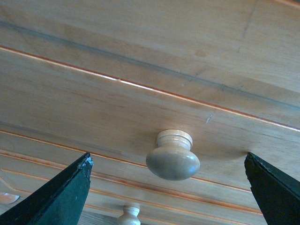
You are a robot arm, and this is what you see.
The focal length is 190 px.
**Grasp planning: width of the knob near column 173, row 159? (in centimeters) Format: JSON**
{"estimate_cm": 2.1}

